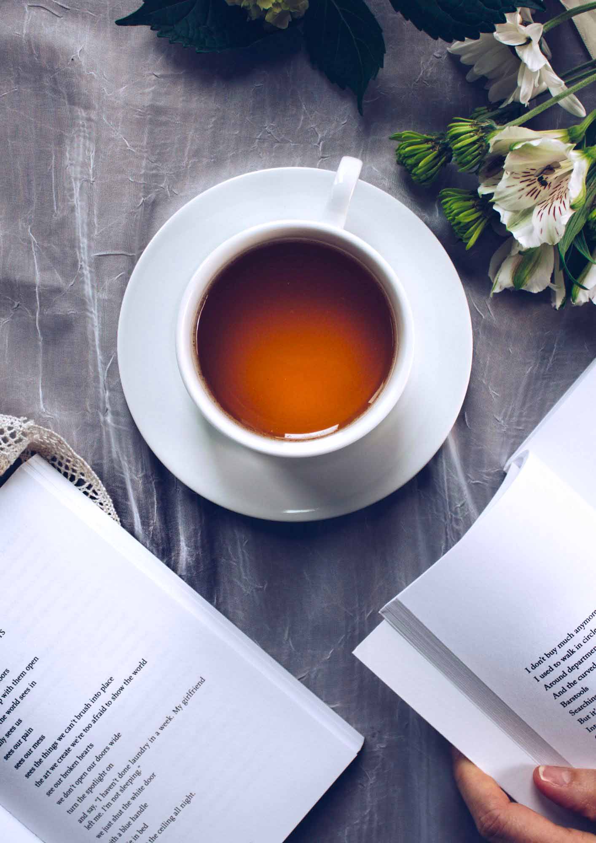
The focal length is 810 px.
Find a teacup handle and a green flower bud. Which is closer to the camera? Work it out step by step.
Teacup handle: pixel (341, 191), depth ≈ 28.3 cm
Green flower bud: pixel (421, 154), depth ≈ 32.5 cm
Comparison: 28.3 < 32.5
Closer to the camera: teacup handle
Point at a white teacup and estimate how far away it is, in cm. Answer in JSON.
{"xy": [317, 235], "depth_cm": 29.5}
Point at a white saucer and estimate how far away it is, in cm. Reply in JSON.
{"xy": [277, 473], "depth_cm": 31.7}
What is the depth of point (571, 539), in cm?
30.8
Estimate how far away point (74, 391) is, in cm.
34.1
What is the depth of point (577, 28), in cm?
33.2
